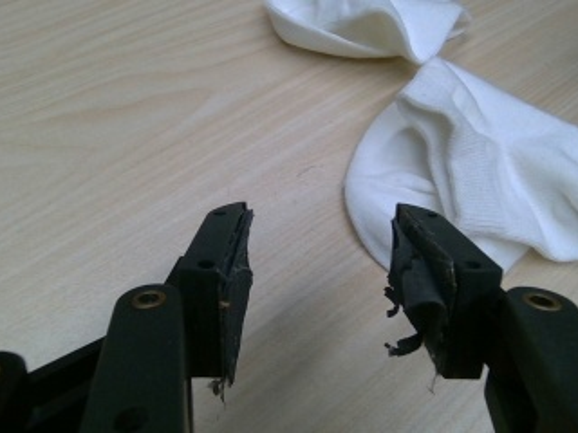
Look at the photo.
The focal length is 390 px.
In this image, the depth of the surface at x=149, y=206 is roughly 6in.
In this image, the depth of the surface at x=116, y=147 is roughly 6in.
In this image, the depth of the surface at x=403, y=183 is roughly 6in.
In this image, the depth of the surface at x=526, y=208 is roughly 6in.
In this image, the depth of the surface at x=107, y=132 is roughly 6in.
